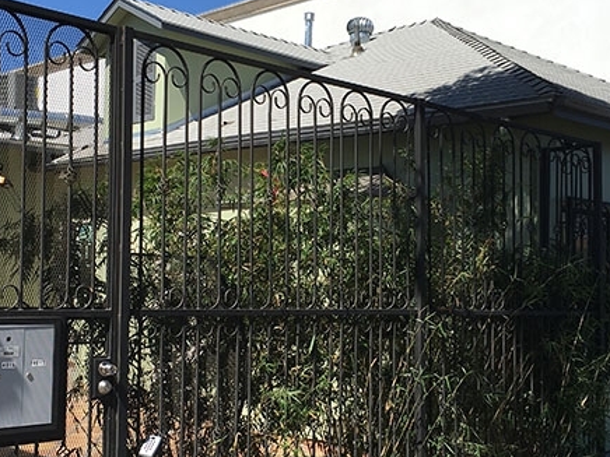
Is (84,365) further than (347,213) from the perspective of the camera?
No

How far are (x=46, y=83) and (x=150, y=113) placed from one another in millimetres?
5674

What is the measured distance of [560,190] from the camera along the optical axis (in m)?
7.05

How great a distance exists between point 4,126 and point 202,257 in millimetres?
1282

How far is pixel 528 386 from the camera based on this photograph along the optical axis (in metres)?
6.55

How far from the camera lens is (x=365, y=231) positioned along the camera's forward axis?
5.55 metres

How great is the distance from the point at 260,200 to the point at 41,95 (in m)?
1.46

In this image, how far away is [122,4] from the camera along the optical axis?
11242 mm

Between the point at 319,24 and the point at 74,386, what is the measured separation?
665 inches

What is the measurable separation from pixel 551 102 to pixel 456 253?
170 centimetres

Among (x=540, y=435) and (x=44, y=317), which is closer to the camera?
(x=44, y=317)

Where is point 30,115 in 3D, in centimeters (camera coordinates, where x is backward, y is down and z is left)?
(-407, -53, 129)

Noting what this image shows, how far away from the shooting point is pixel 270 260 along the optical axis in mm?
4888

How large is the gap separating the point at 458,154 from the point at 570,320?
5.31ft

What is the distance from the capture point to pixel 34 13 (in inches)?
156

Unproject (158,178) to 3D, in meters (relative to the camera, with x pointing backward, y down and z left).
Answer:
(-4.71, -0.27, 0.79)

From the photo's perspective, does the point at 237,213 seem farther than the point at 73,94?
Yes

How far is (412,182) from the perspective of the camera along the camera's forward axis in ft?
19.2

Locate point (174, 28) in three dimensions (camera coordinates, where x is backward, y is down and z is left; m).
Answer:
(-10.79, -2.48, 1.62)

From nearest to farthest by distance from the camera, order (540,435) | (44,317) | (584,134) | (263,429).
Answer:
(44,317) < (263,429) < (540,435) < (584,134)

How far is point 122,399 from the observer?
4103 millimetres

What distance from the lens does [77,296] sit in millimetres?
4142

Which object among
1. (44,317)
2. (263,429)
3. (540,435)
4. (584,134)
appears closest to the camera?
(44,317)
